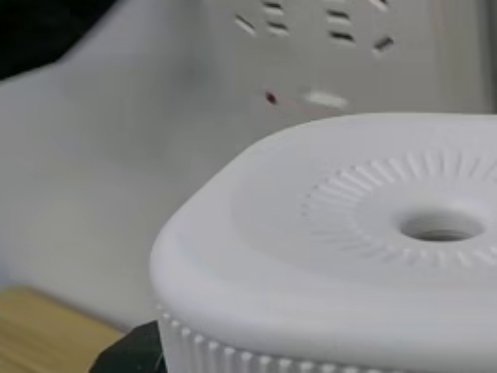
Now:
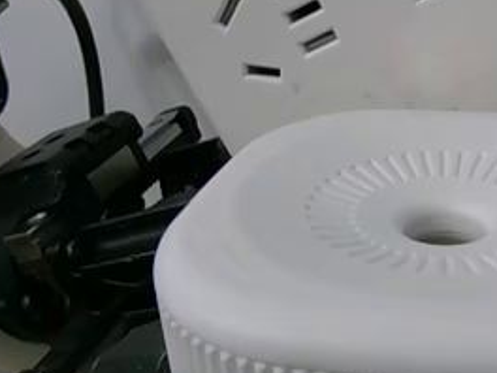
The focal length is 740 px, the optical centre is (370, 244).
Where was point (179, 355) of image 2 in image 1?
on the gripper
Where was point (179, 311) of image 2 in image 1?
on the gripper
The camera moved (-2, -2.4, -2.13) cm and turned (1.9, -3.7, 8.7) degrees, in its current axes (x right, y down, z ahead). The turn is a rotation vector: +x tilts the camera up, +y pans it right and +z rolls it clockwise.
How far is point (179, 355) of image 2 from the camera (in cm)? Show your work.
In image 1: it moves with the camera, so can't triangulate
Estimated depth ≈ 6.8 cm
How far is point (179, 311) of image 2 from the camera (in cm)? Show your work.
In image 1: it moves with the camera, so can't triangulate
Estimated depth ≈ 6.6 cm
